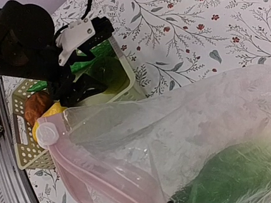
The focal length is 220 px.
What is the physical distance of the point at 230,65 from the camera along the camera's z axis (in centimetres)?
35.5

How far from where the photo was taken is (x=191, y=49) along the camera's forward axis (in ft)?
1.319

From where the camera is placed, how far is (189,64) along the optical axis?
392 millimetres

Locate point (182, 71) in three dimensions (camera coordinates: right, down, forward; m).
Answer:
(0.088, -0.057, 0.392)

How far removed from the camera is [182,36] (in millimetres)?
422

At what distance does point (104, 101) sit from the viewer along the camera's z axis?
433 millimetres

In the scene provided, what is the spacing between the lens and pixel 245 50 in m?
0.352

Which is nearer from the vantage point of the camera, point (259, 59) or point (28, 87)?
point (259, 59)

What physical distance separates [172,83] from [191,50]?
7.8cm

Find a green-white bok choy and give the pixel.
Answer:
(241,188)

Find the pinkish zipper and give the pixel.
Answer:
[109,184]

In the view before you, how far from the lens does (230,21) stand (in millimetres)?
387

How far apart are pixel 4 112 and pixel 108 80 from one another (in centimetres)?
40.4

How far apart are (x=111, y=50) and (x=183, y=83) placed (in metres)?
0.178

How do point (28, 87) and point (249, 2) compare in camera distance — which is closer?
point (249, 2)

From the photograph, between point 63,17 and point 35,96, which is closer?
point 35,96

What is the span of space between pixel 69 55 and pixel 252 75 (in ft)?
0.980

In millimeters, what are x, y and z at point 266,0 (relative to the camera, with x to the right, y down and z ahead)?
(277, -220, 368)

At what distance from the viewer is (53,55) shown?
11.99 inches
